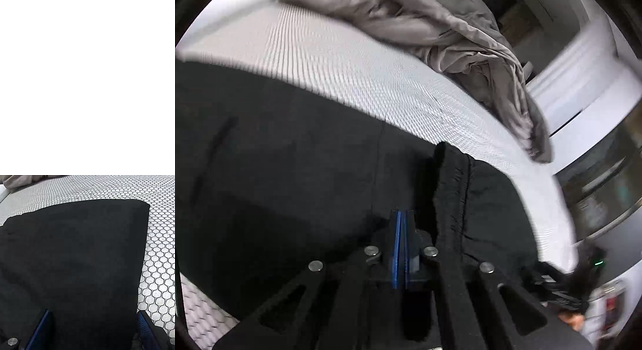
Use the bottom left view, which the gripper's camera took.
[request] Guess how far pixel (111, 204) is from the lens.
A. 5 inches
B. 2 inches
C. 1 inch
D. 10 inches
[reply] D. 10 inches
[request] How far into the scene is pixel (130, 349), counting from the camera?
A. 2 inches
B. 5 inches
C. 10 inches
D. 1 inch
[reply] B. 5 inches
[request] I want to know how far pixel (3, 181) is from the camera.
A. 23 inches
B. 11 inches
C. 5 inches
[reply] A. 23 inches
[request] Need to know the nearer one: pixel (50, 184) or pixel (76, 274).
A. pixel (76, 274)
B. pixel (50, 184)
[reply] A. pixel (76, 274)
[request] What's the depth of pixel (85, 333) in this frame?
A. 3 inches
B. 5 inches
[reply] B. 5 inches
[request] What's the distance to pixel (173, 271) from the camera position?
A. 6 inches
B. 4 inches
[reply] A. 6 inches
